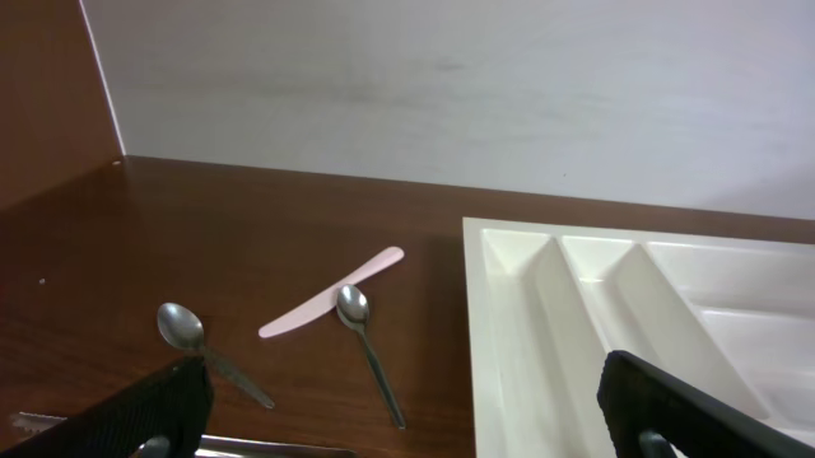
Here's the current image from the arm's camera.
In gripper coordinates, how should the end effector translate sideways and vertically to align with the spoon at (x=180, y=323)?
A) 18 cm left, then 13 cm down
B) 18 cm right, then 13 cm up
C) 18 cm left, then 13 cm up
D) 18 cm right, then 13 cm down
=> A
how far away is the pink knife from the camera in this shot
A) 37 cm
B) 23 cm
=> A
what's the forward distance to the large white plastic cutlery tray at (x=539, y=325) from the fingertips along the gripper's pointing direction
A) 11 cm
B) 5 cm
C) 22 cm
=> C
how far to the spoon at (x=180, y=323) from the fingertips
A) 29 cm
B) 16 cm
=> A
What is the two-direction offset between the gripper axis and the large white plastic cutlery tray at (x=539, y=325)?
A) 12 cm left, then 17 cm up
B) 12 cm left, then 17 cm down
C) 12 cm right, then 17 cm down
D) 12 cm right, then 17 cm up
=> C
